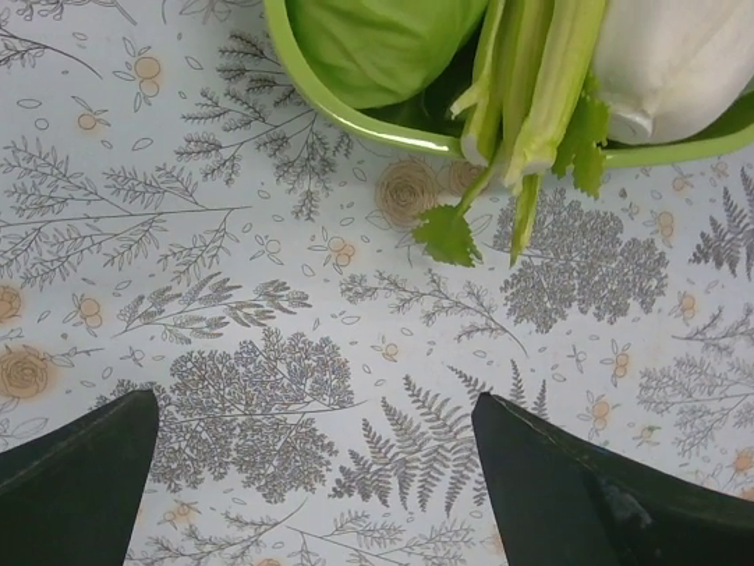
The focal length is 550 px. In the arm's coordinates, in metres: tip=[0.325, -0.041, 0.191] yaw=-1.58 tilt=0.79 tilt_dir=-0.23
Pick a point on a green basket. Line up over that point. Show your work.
Green basket: pixel (751, 117)
Spot straight below the gripper: (255, 337)
Offset right in the image ≈ 0.238 m
Offset up in the image ≈ 0.114 m
Image right, in the arm's axes = (cos(yaw), sin(yaw)) = (cos(-1.58), sin(-1.58)) = (-0.009, -1.000)
Image up, in the arm's axes = (-sin(yaw), cos(yaw)) = (1.000, -0.009)
Move = offset right × image right + offset up × image up = 0.238 × (-0.009, -1.000) + 0.114 × (1.000, -0.009) = (0.112, -0.239) m
New position = tip + move = (0.325, -0.041) + (0.112, -0.239) = (0.437, -0.280) m
Distance to move = √(0.112² + (-0.239)²) = 0.264 m
Lined up already (within 0.02 m)? 0.264 ≥ 0.02, so no
